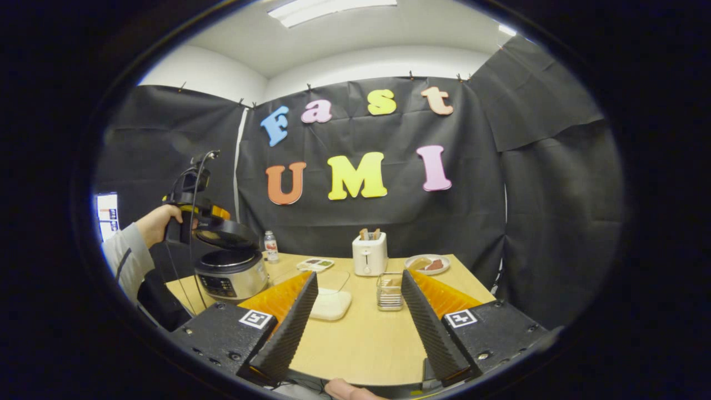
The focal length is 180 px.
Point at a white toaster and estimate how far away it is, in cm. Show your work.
Position in the image: (370, 254)
Opposite edges: (352, 252), (386, 252)
Size in the image = 386 − 352 = 34 px
Actual size ≈ 13.8 cm
Depth = focal length × actual size ÷ size in the image = 180 × 13.8 ÷ 34 = 73.1 cm
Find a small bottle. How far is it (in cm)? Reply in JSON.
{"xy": [270, 246], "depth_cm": 82.2}
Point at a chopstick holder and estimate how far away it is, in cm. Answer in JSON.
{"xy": [390, 291], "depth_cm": 42.2}
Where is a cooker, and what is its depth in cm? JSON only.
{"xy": [230, 275], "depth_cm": 37.7}
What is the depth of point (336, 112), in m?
1.096
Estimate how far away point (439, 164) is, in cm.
92.8
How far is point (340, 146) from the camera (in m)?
1.095
